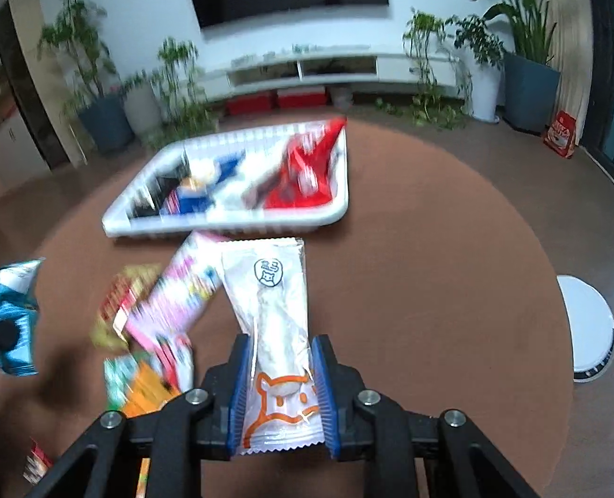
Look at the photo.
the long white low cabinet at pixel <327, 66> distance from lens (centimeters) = 173.6
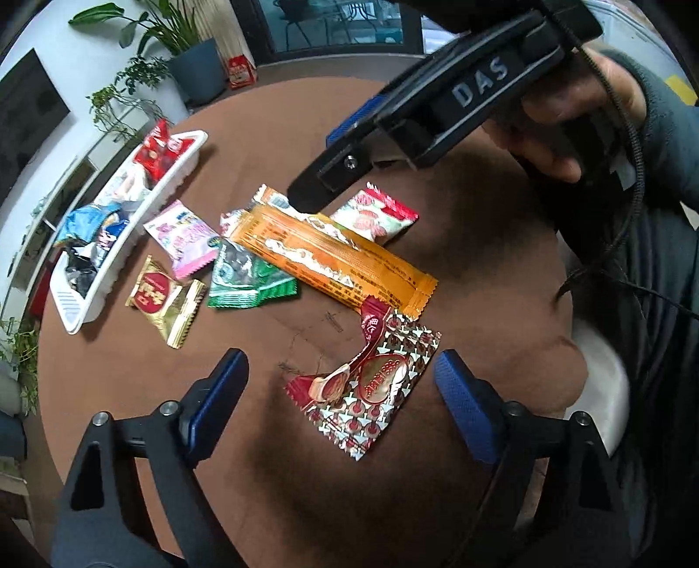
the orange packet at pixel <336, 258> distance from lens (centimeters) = 14.8
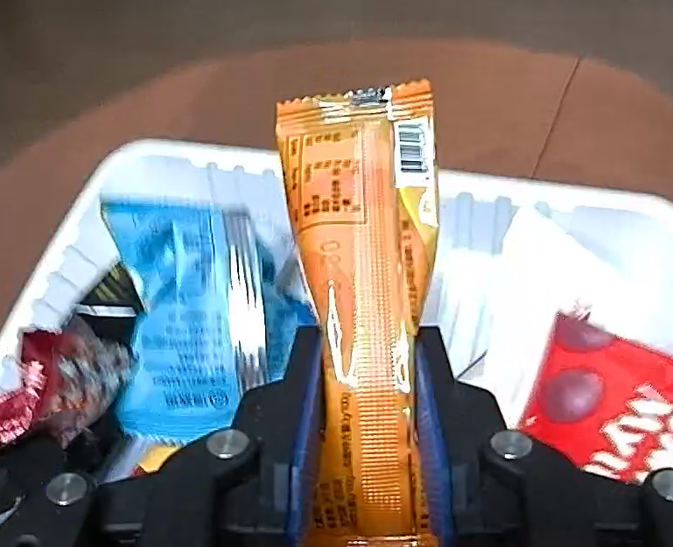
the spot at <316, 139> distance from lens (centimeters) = 13.5
